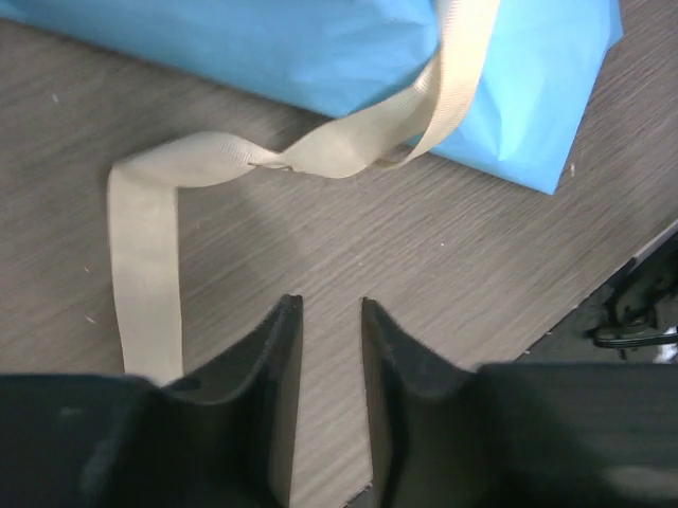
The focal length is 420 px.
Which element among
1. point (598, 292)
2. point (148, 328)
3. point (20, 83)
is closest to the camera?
point (20, 83)

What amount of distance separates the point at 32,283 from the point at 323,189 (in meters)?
0.12

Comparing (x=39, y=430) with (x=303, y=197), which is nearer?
(x=39, y=430)

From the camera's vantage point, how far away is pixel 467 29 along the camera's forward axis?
0.14 m

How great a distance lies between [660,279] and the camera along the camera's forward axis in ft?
1.05

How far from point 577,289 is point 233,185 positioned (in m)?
0.25

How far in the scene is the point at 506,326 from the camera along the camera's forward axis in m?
0.27

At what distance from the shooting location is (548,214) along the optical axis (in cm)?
26.7

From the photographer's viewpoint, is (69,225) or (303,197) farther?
(303,197)

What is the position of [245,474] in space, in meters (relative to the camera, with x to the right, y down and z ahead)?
(-0.015, 0.034, 0.064)

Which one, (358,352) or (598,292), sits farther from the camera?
(598,292)

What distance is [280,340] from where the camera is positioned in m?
0.10

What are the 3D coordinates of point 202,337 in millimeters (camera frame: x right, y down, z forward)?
(-62, 37, 189)

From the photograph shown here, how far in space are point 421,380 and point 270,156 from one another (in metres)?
0.13

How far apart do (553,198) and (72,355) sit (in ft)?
0.91

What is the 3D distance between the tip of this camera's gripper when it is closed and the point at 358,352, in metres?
0.09

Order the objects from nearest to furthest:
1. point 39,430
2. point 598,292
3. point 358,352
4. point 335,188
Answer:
point 39,430, point 335,188, point 358,352, point 598,292

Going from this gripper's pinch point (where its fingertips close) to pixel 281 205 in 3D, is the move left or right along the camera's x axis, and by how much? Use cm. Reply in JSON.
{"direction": "left", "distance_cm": 2.4}

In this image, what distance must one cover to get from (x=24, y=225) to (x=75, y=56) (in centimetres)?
6.5

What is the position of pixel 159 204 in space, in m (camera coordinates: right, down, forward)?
(-0.074, -0.021, 0.170)

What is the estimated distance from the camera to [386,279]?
22.4 centimetres

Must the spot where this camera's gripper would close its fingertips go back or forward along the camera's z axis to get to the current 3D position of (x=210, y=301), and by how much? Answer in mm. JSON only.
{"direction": "forward", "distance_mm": 38}

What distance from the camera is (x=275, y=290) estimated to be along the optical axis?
19.9 cm

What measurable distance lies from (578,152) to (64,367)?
30.6 centimetres

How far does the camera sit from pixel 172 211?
0.17 m

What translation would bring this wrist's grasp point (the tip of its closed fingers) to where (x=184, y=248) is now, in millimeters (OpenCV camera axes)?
(-63, -22, 29)

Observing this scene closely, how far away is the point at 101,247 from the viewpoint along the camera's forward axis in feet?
0.54
